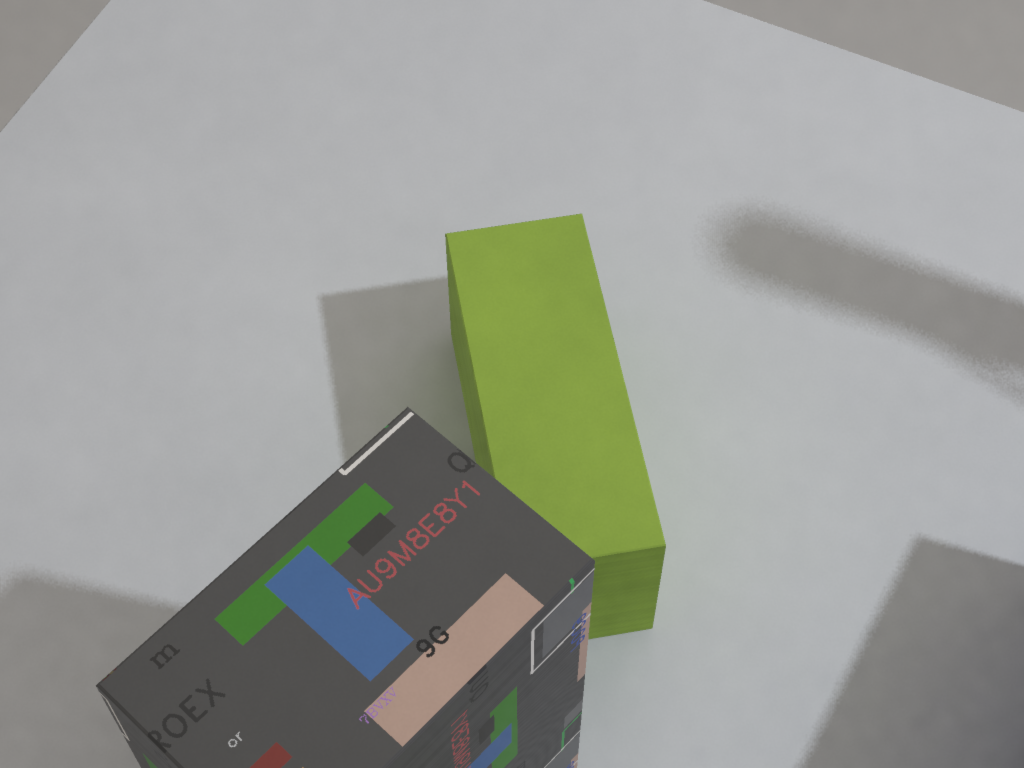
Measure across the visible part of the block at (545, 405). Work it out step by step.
Physical span ≈ 14.0 cm
Edges: (500, 225), (604, 636)
Apparent span = √((604 − 500)² + (636 − 225)²) = 424 px
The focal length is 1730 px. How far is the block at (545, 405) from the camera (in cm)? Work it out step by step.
Depth = focal length × physical span / apparent span = 1730 × 14.0 / 424 = 57.1 cm
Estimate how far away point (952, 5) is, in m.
1.73
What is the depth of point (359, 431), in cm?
60.9
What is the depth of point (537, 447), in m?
0.53
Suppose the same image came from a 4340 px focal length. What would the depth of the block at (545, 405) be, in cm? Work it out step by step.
Depth = focal length × physical span / apparent span = 4340 × 14.0 / 424 = 143.3 cm
